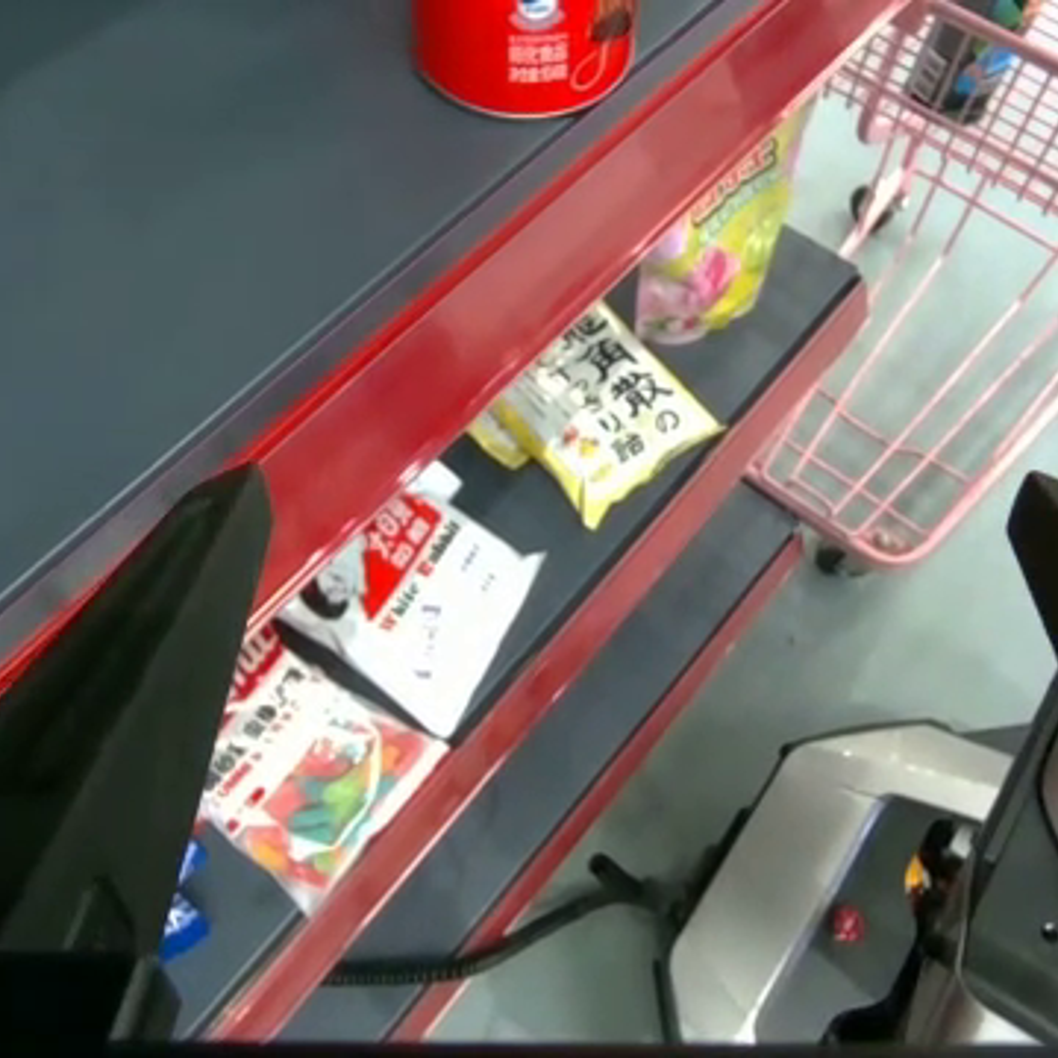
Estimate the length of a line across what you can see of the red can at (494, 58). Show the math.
Actual size ~ 5.9 cm
Edge pixels: (418, 58), (630, 58)
Apparent size = 630 - 418 = 212 px
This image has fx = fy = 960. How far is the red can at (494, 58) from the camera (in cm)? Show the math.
Distance = focal length * actual size / apparent size = 960 * 5.9 / 212 = 26.7 cm
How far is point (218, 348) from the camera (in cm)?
23.2
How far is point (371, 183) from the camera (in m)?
0.26
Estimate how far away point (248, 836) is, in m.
0.56
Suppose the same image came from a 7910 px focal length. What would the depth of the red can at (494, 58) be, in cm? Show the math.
Distance = focal length * actual size / apparent size = 7910 * 5.9 / 212 = 220.1 cm
